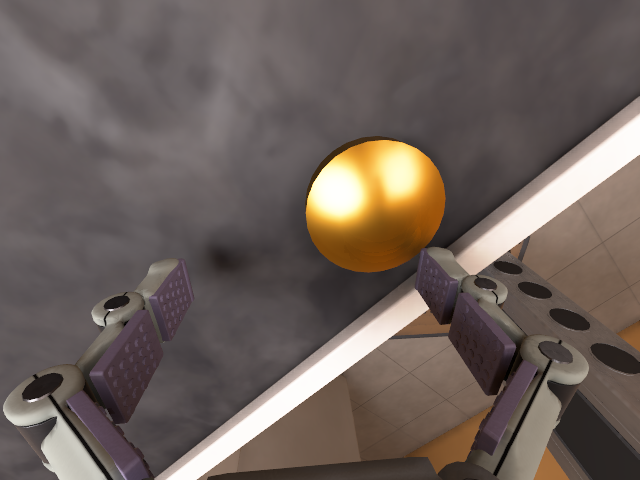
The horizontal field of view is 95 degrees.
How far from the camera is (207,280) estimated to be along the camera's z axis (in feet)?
0.518

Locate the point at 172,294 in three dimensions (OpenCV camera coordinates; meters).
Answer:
(-0.059, 0.022, 0.117)

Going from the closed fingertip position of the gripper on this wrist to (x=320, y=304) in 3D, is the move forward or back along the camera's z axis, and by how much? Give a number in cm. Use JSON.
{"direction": "forward", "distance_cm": 3.2}

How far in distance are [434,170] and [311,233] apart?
0.060 m

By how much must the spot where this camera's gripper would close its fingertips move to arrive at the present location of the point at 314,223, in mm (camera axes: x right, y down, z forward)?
(4, -23, -7)

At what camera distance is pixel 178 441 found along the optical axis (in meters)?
0.220

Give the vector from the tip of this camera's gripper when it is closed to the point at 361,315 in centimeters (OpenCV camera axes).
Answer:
(3.1, 3.0, 3.6)

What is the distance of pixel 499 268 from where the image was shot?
0.680 meters

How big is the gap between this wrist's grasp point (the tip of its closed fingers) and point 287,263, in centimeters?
2.1

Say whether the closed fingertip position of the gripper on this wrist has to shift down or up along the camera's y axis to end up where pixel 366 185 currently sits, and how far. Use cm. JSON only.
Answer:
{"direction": "up", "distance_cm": 3.7}

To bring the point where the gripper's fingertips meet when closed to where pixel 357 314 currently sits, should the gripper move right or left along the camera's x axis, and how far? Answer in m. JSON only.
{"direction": "right", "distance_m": 0.029}

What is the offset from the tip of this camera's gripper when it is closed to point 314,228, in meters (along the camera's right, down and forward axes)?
(0.004, -0.020, -0.006)

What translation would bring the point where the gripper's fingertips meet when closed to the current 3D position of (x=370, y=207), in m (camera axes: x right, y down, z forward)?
(0.028, -0.029, -0.016)

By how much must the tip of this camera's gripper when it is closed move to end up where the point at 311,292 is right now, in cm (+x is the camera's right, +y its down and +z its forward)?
(0.2, 1.4, 2.7)

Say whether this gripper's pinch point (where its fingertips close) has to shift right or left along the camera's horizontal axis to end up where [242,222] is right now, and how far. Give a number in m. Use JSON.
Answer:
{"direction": "left", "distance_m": 0.032}

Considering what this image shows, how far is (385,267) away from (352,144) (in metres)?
0.061

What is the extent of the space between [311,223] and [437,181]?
5.8 cm

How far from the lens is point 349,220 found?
0.412ft

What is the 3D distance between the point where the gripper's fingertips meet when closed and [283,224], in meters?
0.027

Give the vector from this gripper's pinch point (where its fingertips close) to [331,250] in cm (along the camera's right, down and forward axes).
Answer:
(1.2, -1.0, -0.1)
